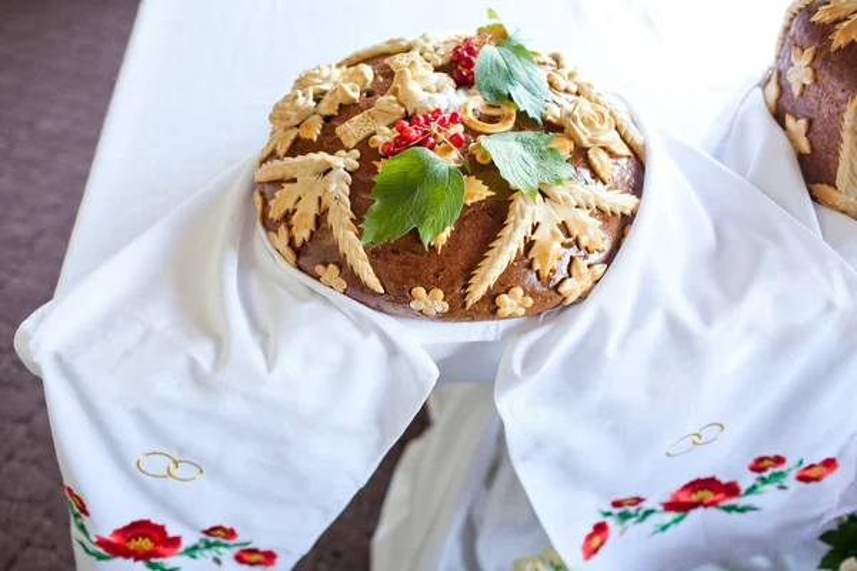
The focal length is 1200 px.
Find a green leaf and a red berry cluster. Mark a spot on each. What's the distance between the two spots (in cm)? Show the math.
Green leaf: at (413, 197), depth ≈ 95.0 cm
Red berry cluster: at (424, 132), depth ≈ 99.2 cm
Offset across the image ≈ 5.8 cm
Depth offset = 99.2 - 95.0 = 4.2 cm
Distance = sqrt(offset across the image^2 + depth offset^2) = sqrt(5.8^2 + 4.2^2) = 7.2 cm
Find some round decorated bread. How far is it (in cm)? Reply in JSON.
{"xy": [450, 177], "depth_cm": 95.8}
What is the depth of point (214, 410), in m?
1.026
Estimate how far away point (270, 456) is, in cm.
106.8
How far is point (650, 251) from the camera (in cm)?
104.3
